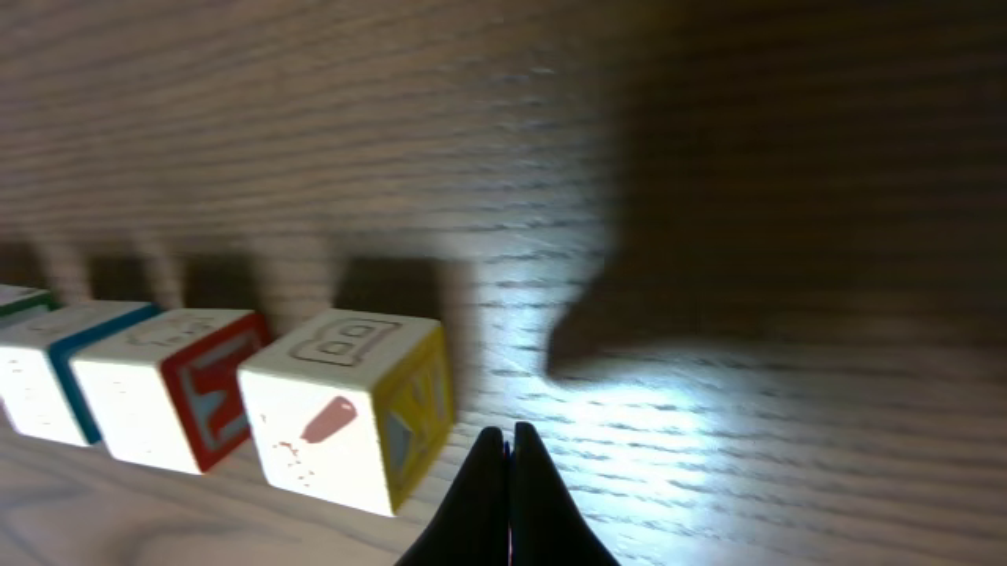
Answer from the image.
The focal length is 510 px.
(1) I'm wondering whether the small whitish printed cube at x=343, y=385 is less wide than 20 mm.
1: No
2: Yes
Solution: 1
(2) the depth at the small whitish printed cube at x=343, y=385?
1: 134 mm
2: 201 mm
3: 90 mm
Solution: 3
